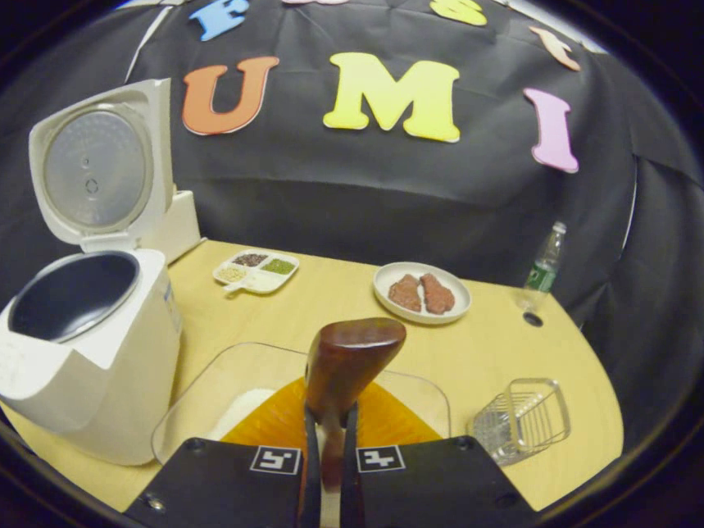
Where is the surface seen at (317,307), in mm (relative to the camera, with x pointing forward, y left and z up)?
(453, 60, -85)

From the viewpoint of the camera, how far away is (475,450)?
0.058 meters

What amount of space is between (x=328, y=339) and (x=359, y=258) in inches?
26.08

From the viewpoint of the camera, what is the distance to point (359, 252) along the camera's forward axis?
0.733 meters

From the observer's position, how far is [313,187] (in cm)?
67.4

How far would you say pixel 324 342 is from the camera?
78 millimetres

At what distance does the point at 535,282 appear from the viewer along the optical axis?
48.4 cm

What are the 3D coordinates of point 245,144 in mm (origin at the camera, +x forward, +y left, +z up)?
(627, 288, 385)

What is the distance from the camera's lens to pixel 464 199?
2.156ft

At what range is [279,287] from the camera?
0.499 metres

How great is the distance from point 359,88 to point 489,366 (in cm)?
77.9

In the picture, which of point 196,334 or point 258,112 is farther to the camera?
point 258,112

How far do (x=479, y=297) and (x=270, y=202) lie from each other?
0.602m

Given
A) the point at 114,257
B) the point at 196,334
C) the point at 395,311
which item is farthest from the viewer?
the point at 395,311

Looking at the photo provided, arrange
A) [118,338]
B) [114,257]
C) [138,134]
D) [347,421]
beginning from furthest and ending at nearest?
[114,257] > [138,134] > [118,338] > [347,421]

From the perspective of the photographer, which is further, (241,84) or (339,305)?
(241,84)

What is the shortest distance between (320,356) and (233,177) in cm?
74.1

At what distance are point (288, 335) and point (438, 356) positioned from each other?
9.08 inches

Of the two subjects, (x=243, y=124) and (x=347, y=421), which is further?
(x=243, y=124)

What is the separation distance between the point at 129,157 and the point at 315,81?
1.910 feet

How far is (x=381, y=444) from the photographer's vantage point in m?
0.073

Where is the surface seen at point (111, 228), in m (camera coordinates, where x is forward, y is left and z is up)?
(0.243, 0.322, 0.061)

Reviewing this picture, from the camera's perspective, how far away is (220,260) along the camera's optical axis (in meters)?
0.582
